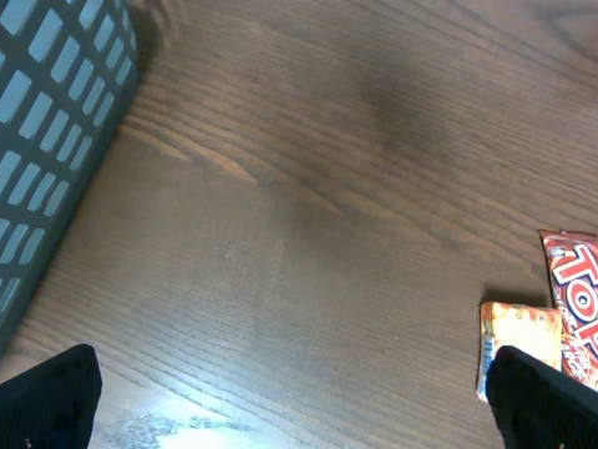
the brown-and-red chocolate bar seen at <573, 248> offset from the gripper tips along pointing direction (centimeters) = 22.6
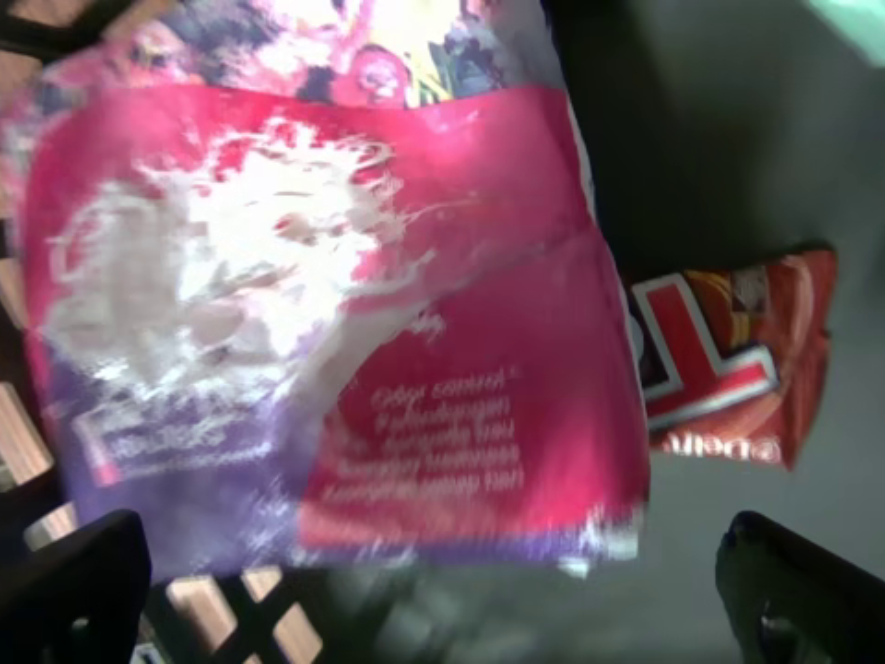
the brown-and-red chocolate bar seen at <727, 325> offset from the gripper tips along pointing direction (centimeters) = 5.3
